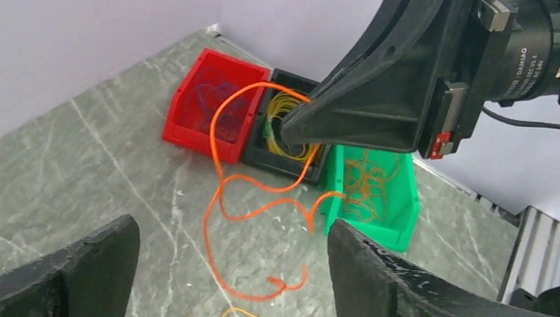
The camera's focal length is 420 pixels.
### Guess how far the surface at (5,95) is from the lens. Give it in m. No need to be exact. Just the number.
0.56

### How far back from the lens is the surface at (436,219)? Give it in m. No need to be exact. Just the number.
0.70

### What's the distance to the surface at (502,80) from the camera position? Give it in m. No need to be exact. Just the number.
0.23

